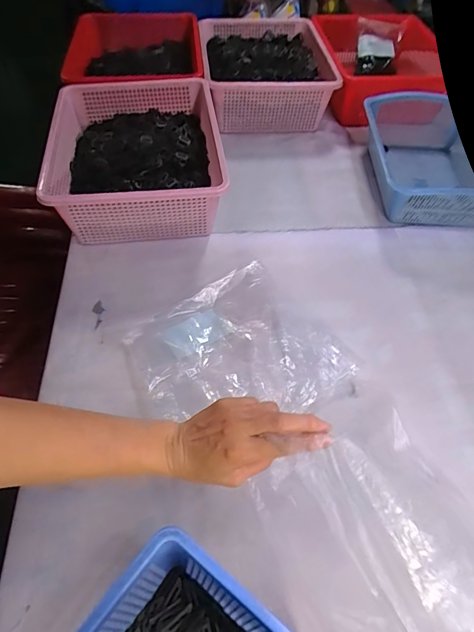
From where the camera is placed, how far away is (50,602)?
418 mm

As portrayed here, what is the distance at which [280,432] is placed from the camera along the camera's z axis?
0.336 meters

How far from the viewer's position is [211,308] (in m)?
0.641

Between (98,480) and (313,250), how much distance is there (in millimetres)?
506

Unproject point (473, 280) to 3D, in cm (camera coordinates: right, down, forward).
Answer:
(42.2, -6.4, 69.4)

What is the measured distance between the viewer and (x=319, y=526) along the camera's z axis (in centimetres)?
45.0

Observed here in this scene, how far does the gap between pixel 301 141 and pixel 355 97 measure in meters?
0.153

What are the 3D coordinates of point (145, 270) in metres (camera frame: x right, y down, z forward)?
(-0.162, -0.081, 0.690)

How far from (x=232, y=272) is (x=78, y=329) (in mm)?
268

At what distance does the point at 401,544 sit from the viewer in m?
0.322

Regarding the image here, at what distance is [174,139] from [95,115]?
0.640 ft

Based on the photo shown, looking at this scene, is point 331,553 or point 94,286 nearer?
point 331,553

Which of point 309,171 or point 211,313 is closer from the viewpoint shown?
point 211,313

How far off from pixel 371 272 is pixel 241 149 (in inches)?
17.38

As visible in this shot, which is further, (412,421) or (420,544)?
(412,421)

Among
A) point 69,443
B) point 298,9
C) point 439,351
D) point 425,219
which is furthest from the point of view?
point 298,9

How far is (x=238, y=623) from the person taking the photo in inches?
15.50

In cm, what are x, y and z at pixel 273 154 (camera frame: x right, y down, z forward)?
(8.5, -37.8, 90.8)

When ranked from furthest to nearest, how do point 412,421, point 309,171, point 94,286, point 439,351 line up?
point 309,171 → point 94,286 → point 439,351 → point 412,421

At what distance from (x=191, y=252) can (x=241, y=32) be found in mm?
719

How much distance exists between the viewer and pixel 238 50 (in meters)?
0.973

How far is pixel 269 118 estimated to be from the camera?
0.902 m

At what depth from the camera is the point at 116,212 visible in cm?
64.5
